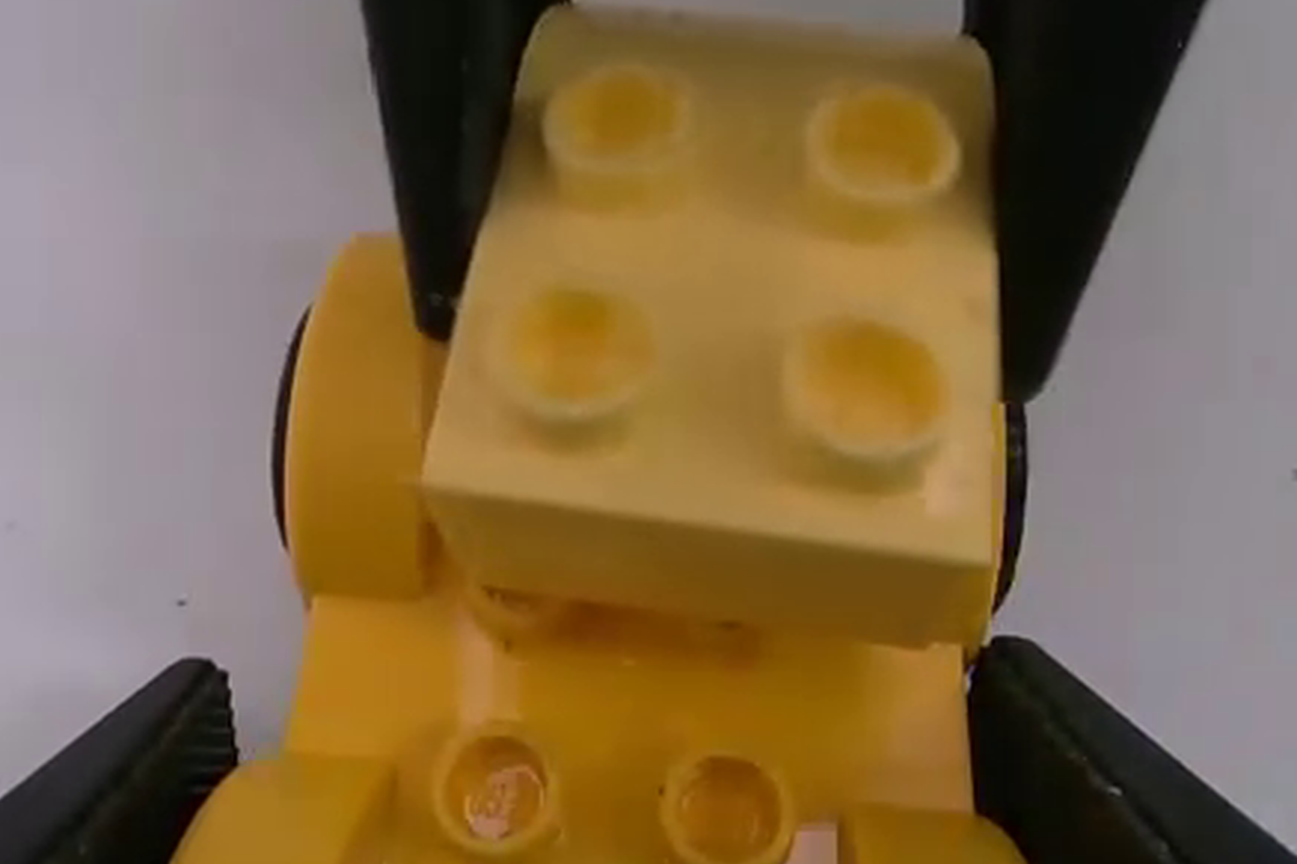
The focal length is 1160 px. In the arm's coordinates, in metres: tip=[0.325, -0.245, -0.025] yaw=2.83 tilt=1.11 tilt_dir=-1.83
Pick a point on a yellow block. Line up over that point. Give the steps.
Yellow block: pixel (719, 402)
Where the gripper would land: (595, 716)
Offset right in the image ≈ 0.011 m
Offset up in the image ≈ 0.007 m
Image right, in the arm's axes = (cos(yaw), sin(yaw)) = (cos(2.83), sin(2.83)) = (-0.952, 0.307)
Image up, in the arm's axes = (-sin(yaw), cos(yaw)) = (-0.307, -0.952)
Move = offset right × image right + offset up × image up = 0.011 × (-0.952, 0.307) + 0.007 × (-0.307, -0.952) = (-0.013, -0.003) m
Target = tip + move = (0.325, -0.245) + (-0.013, -0.003) = (0.312, -0.248) m
Length of the move = √((-0.013)² + (-0.003)²) = 0.013 m
Lined up before moving (within 0.02 m)? 0.013 < 0.02, so yes
